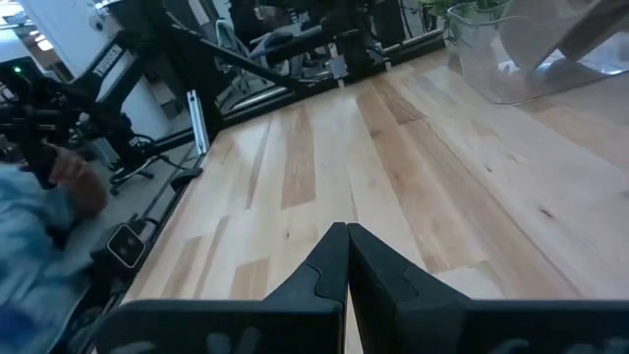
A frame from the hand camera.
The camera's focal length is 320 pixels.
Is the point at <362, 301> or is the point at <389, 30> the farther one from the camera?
The point at <389, 30> is more distant.
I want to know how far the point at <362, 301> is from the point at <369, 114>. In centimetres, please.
About 47.5cm apart.
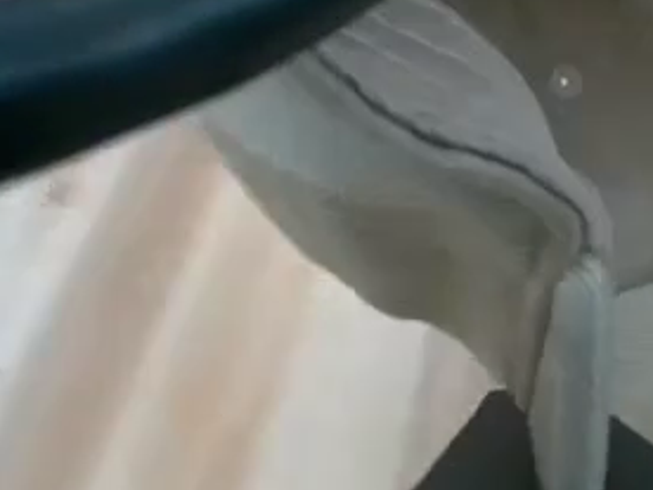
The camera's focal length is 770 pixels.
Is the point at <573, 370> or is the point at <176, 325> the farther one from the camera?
The point at <176, 325> is more distant.
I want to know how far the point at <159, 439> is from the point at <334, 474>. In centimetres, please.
About 5.5cm apart.
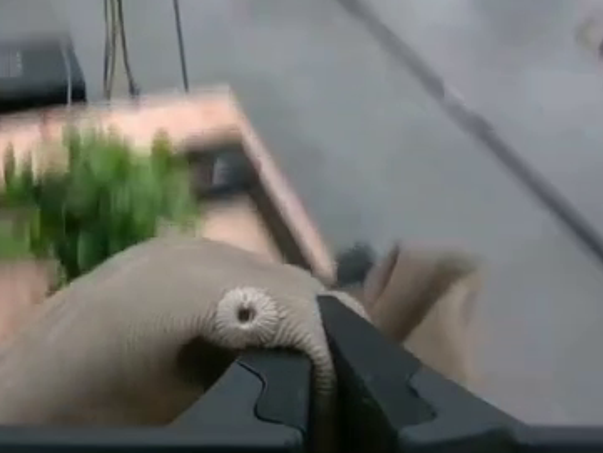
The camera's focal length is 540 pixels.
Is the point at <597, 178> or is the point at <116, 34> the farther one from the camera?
The point at <597, 178> is more distant.
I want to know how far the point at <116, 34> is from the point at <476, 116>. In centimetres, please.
About 150.5cm apart.
